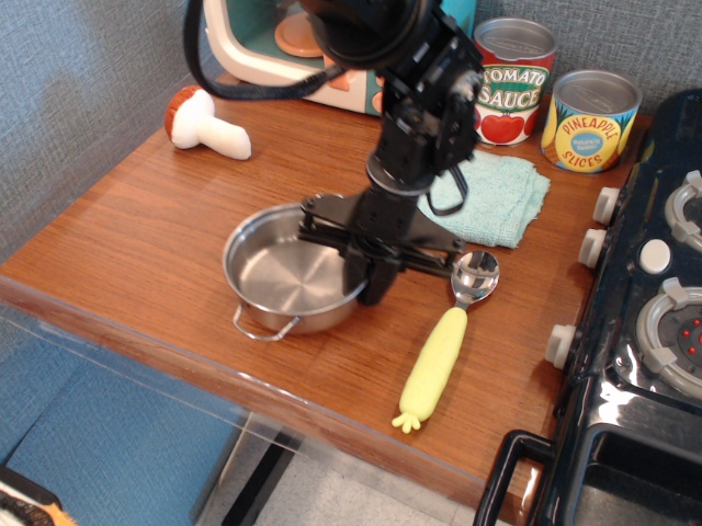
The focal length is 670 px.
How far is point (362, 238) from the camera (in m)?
0.417
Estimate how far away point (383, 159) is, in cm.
36.3
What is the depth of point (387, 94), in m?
0.347
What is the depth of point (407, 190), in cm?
35.8
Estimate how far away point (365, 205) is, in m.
0.383
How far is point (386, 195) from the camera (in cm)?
37.3
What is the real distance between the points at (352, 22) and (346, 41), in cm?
1.6
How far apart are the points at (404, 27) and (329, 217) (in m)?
0.170
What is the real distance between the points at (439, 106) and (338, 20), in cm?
9.0
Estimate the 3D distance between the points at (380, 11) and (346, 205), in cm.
17.9
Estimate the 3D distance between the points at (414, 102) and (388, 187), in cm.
4.7
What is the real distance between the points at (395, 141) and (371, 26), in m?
0.117
